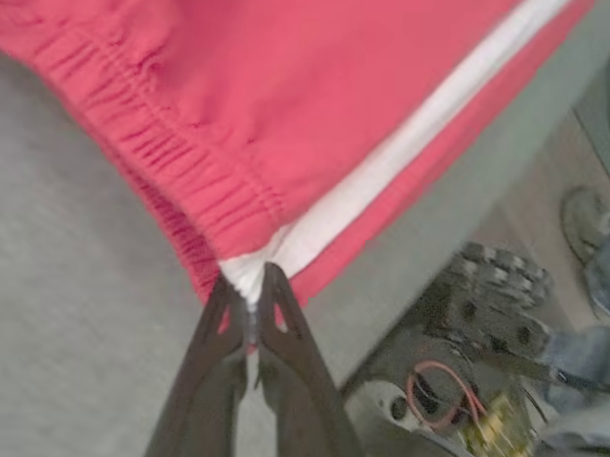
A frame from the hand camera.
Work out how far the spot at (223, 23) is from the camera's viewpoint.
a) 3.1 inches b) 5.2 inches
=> b
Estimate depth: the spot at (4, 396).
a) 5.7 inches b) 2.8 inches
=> a
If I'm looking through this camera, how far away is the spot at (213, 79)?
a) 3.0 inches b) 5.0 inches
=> b
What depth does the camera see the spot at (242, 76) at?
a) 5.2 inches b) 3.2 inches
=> a
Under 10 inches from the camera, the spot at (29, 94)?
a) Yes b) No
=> a
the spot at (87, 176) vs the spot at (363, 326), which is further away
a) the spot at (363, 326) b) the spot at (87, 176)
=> a
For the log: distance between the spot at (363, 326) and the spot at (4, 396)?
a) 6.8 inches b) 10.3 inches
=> a
